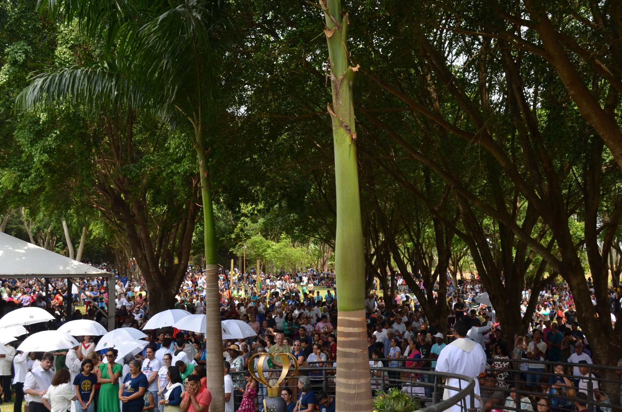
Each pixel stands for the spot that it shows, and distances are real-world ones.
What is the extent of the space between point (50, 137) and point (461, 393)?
15.5 m

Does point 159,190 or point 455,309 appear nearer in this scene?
point 159,190

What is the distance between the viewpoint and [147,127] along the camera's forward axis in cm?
1994

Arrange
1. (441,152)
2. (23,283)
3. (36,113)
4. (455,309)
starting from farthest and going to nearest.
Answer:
(23,283), (455,309), (36,113), (441,152)

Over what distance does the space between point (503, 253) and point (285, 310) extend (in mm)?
14733

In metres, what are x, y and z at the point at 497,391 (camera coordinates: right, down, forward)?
(3.06, 3.04, 9.82)

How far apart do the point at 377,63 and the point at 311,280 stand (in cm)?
5689

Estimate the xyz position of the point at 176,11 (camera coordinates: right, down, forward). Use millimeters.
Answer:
(-2069, -3007, 9482)

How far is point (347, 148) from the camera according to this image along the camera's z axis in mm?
5461

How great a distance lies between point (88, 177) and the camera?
1915 cm

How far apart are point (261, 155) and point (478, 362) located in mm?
8059

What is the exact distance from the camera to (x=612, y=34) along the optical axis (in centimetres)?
878

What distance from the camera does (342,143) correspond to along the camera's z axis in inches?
215

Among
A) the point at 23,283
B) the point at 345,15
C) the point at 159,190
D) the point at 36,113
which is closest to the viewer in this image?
the point at 345,15

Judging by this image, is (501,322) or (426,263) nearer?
(501,322)

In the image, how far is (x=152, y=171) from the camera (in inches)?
732

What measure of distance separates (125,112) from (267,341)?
7.10m

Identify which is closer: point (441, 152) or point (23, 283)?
point (441, 152)

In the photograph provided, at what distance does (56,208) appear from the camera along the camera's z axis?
913 inches

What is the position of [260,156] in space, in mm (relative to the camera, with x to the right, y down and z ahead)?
(-1183, -1167, 14510)

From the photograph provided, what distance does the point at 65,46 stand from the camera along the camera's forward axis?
17264 millimetres

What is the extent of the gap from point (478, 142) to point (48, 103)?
24.7 feet

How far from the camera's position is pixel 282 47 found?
38.1 feet
